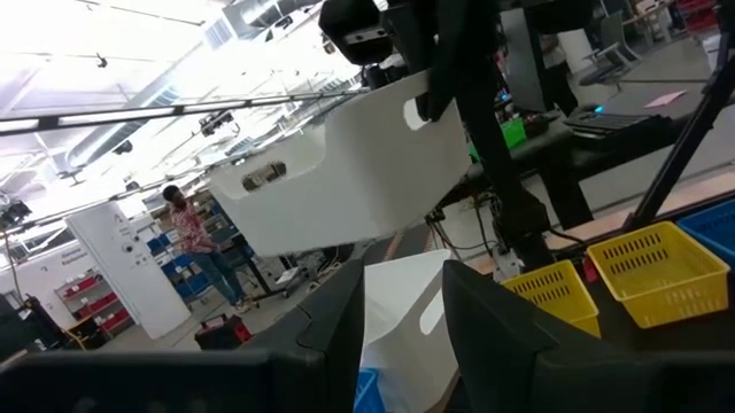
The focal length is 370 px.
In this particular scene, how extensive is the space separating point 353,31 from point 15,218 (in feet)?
17.18

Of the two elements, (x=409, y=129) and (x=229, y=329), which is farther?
(x=229, y=329)

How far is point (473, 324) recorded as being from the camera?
81mm

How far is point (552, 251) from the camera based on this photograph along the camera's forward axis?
2.183 feet

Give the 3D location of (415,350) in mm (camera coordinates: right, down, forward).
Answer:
(36, 113, 298)

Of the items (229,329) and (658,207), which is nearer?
(658,207)

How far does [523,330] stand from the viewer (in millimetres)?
64

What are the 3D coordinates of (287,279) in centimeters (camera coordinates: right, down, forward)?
(-91.8, 77.0, 411.9)

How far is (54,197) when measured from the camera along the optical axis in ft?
13.51

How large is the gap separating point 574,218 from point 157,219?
16.008 feet

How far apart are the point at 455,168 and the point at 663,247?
0.45 meters

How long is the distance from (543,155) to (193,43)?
384.2 cm

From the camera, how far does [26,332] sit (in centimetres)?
229.9

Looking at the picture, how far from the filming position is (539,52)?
2.658ft

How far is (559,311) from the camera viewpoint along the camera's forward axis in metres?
0.54

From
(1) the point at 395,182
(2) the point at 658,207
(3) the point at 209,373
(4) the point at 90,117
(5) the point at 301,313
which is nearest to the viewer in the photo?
(3) the point at 209,373

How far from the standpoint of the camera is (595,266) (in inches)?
22.17

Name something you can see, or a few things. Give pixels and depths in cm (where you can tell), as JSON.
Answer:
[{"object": "shelf", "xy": [402, 304]}, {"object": "basket", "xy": [345, 172], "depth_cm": 21.2}]
